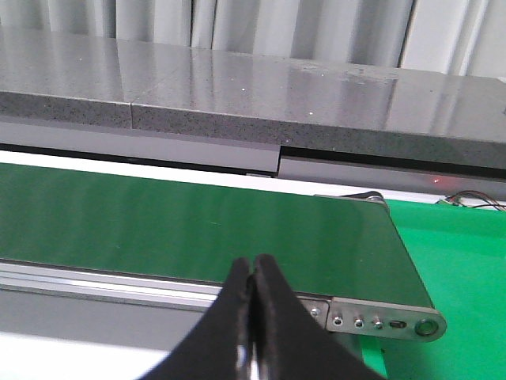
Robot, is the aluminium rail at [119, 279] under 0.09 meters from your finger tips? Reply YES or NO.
NO

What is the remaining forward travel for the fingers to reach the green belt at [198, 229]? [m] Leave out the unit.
0.204

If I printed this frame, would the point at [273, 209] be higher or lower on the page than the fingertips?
higher

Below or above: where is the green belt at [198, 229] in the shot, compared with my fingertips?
above

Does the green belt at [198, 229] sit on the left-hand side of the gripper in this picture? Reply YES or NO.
YES

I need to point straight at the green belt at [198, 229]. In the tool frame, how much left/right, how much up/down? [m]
0.050 to the left; 0.088 down

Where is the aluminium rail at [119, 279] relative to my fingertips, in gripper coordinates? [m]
0.098 to the left; 0.094 down; 0.140 forward

